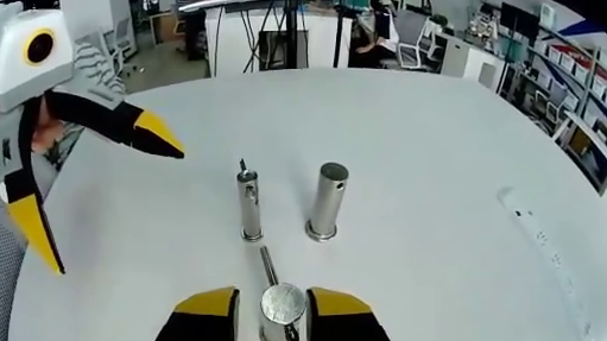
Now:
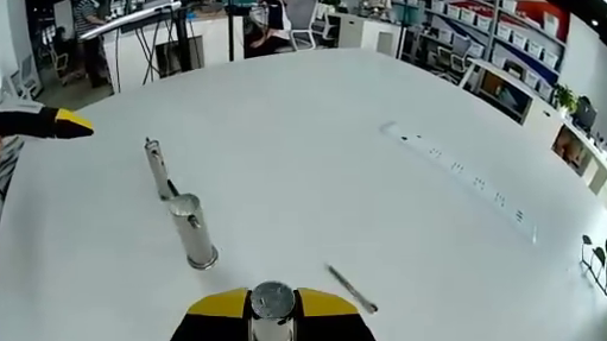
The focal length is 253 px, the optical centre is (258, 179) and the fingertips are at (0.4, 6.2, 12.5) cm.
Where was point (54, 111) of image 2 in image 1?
[134, 111]
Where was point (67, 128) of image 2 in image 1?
[146, 138]
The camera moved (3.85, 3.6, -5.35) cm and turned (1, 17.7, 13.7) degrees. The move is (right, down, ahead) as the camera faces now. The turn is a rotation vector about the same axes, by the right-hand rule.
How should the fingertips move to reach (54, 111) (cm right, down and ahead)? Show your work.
Match in image 1: (134, 111)
Lens distortion: too large to triangulate
Estimated depth ≈ 19.1 cm
Right of the camera ≈ -21.4 cm
Down from the camera ≈ -7.1 cm
From the fingertips = (right, down, depth) − fingertips = (-21.4, -7.1, 19.1) − (0.4, 6.2, 12.5) = (-21.8, -13.3, 6.6) cm
If I closed now, would that point be between the fingertips? no
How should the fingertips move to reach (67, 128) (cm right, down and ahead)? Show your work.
Match in image 1: (146, 138)
Lens distortion: too large to triangulate
Estimated depth ≈ 20.1 cm
Right of the camera ≈ -19.8 cm
Down from the camera ≈ -5.2 cm
From the fingertips = (right, down, depth) − fingertips = (-19.8, -5.2, 20.1) − (0.4, 6.2, 12.5) = (-20.2, -11.4, 7.6) cm
If I closed now, would that point be between the fingertips? no
